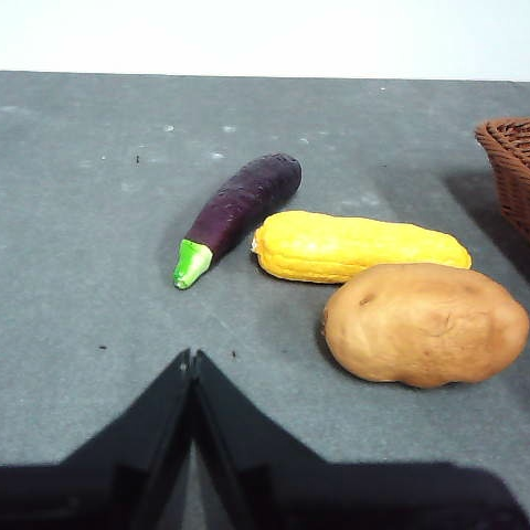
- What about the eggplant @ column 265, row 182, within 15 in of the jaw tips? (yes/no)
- yes
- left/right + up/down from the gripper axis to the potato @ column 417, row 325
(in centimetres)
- 10.3 cm to the right; 3.4 cm down
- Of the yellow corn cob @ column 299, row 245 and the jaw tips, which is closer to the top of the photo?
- the yellow corn cob @ column 299, row 245
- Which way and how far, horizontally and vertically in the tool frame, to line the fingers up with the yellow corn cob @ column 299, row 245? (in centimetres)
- 6.6 cm to the right; 2.3 cm down
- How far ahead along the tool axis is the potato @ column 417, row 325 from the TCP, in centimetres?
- approximately 9.1 cm
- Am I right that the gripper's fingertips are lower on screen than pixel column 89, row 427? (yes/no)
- no
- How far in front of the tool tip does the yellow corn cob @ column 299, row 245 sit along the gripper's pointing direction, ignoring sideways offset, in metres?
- approximately 0.174 m
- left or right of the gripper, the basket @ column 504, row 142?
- right
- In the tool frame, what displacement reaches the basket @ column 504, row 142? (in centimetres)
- 22.4 cm to the right; 2.8 cm up; 25.4 cm forward
